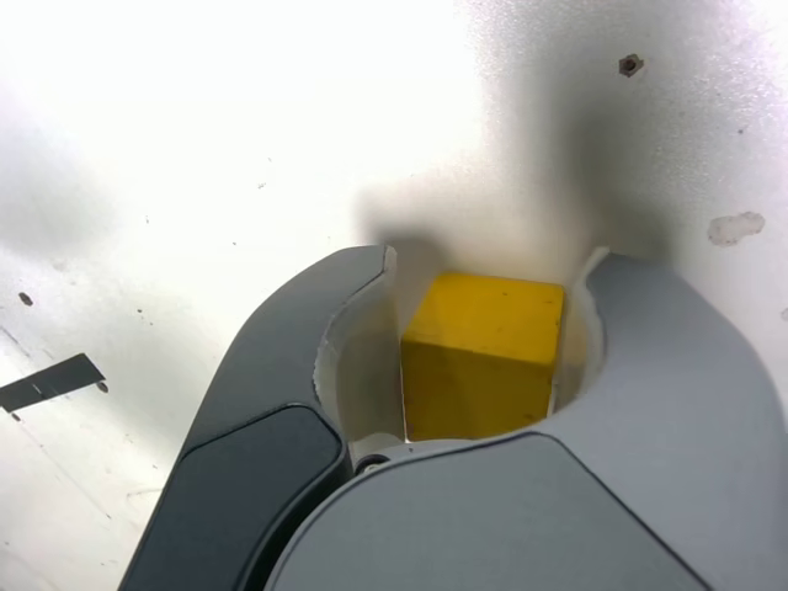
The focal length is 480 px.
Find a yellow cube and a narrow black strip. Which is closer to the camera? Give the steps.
Yellow cube: pixel (480, 341), depth ~ 12.5 cm
Narrow black strip: pixel (72, 374), depth ~ 29.2 cm
Compare the depths: 12.5 < 29.2
Closer: yellow cube
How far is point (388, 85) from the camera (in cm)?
13.6
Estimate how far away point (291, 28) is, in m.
0.138
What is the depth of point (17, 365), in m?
0.311
